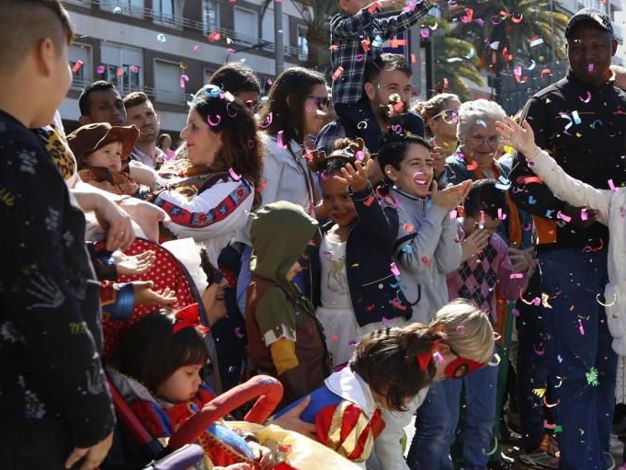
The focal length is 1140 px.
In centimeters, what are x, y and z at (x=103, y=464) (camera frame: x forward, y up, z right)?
(333, -66, -59)

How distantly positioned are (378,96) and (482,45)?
126 feet

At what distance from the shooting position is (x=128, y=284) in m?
3.31

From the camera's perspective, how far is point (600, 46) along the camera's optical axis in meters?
5.39

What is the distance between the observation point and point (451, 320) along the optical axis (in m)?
4.83

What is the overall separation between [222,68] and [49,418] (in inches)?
172

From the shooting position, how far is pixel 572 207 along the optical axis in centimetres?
529

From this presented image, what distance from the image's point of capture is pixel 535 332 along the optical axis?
21.8 feet

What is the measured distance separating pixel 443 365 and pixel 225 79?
2.43m

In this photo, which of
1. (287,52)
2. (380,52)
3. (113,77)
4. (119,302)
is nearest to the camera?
(119,302)

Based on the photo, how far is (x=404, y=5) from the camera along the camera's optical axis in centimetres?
731

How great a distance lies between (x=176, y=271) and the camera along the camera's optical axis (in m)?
3.87

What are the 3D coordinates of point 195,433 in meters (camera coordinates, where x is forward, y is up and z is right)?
(3.32, -0.57, -0.33)

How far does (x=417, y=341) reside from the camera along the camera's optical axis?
4.61 metres

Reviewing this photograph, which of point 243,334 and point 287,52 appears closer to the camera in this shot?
point 243,334

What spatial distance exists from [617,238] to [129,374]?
2515mm

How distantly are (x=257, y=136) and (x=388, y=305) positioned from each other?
1.03 metres

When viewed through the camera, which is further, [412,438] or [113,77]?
[113,77]

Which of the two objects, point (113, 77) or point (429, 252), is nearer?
point (429, 252)

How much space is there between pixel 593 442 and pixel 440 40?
35.9 metres

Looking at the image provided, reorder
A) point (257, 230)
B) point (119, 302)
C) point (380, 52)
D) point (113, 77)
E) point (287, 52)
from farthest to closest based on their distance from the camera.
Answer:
point (287, 52) → point (113, 77) → point (380, 52) → point (257, 230) → point (119, 302)

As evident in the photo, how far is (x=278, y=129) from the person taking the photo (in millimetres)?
6217

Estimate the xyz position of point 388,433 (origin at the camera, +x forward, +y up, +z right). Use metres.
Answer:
(4.60, -0.80, 0.30)
